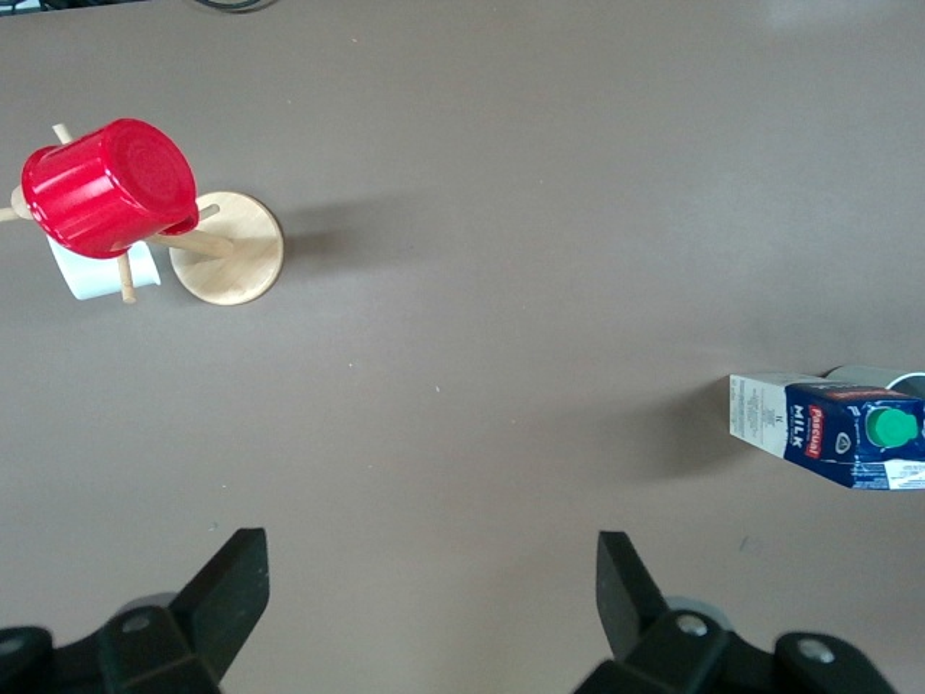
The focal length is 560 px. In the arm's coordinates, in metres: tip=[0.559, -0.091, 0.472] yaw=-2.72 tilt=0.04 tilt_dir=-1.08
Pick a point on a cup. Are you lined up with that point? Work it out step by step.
Cup: at (110, 188)
Spot straight below the gripper: (460, 389)
Gap right in the picture: about -0.195 m
Gap up in the picture: about 0.153 m
Picture right, in the arm's axes = (cos(yaw), sin(yaw)) = (cos(-2.72), sin(-2.72)) = (-0.912, -0.409)
Picture up, in the arm's axes = (-sin(yaw), cos(yaw)) = (0.409, -0.912)
Move = gap right * picture right + gap up * picture up = -0.195 * (-0.912, -0.409) + 0.153 * (0.409, -0.912) = (0.240, -0.060) m
Goal = tip + move = (0.559, -0.091) + (0.240, -0.060) = (0.799, -0.151) m
Length of the move = sqrt(0.240^2 + (-0.060)^2) = 0.247 m
Lined up (within 0.02 m)? 0.247 >= 0.02, so no
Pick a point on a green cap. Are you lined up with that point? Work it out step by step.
Green cap: at (891, 427)
Spot straight below the gripper: (460, 389)
Gap right in the picture: about 0.347 m
Gap up in the picture: about -0.014 m
Picture right, in the arm's axes = (cos(yaw), sin(yaw)) = (cos(-2.72), sin(-2.72)) = (-0.912, -0.409)
Picture up, in the arm's axes = (-sin(yaw), cos(yaw)) = (0.409, -0.912)
Move = gap right * picture right + gap up * picture up = 0.347 * (-0.912, -0.409) + (-0.014) * (0.409, -0.912) = (-0.322, -0.129) m
Goal = tip + move = (0.559, -0.091) + (-0.322, -0.129) = (0.237, -0.220) m
Length of the move = sqrt((-0.322)^2 + (-0.129)^2) = 0.347 m
Lined up (within 0.02 m)? 0.347 >= 0.02, so no
